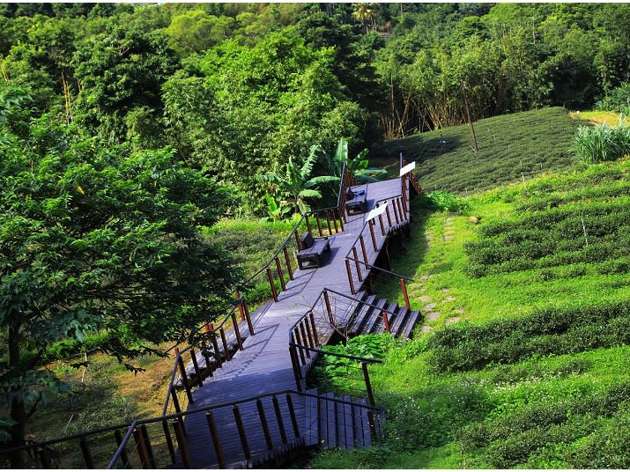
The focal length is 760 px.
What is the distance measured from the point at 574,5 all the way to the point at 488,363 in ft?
190

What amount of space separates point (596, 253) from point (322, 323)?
6.18 m

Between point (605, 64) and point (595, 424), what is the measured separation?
4521 cm

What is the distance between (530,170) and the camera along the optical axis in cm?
3040

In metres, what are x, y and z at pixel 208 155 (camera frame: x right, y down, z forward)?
(-3.92, -2.96, 27.91)

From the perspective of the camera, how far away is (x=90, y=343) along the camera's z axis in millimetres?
16456

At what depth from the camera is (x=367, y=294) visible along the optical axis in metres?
16.6

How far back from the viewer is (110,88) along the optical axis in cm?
3015

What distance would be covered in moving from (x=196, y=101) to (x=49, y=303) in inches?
734

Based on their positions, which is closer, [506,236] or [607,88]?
[506,236]

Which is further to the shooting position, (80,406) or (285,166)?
(285,166)

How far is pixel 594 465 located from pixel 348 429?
3.69 m

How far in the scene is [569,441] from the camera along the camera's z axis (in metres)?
8.83

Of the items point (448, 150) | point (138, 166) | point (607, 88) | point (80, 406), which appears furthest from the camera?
point (607, 88)

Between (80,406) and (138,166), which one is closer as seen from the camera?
(138,166)

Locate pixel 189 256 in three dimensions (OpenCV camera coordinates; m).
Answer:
(-1.82, 0.30, 11.06)

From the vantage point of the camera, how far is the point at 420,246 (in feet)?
66.7

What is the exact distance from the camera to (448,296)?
16462 mm

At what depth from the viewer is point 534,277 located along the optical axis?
1584 centimetres

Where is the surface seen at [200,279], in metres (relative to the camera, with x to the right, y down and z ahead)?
(-1.74, 0.66, 11.53)

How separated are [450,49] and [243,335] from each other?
146ft

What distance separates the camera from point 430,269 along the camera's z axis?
1832 cm

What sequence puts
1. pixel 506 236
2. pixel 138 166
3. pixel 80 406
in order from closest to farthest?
pixel 138 166
pixel 80 406
pixel 506 236
